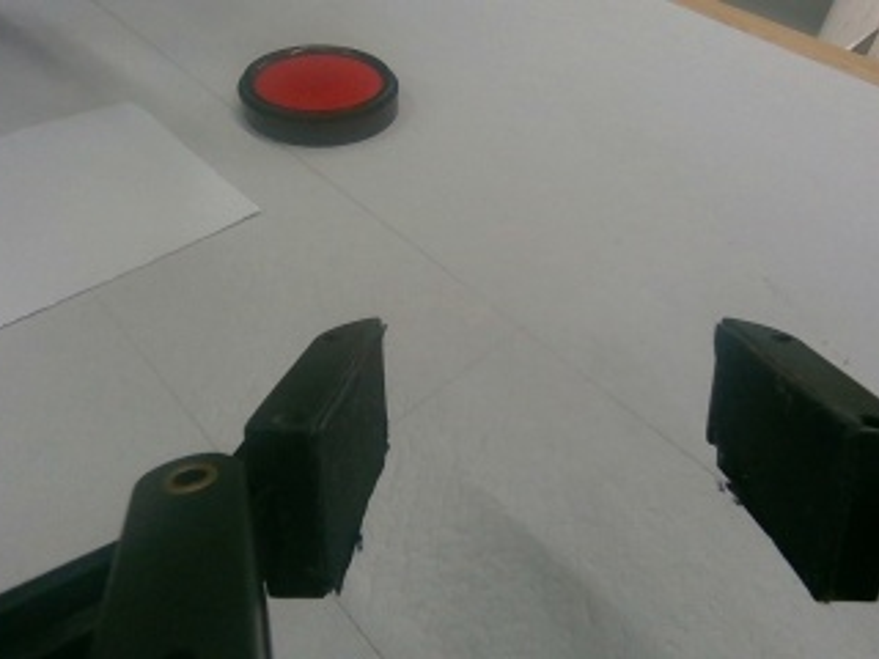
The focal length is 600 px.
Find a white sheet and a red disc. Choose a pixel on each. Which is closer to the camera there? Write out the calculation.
White sheet: pixel (70, 199), depth ≈ 21.5 cm
Red disc: pixel (317, 81), depth ≈ 26.5 cm
Compare the depths: 21.5 < 26.5
Answer: white sheet
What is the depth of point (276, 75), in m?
0.265
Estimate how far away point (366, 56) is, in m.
0.280
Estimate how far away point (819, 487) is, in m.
0.073
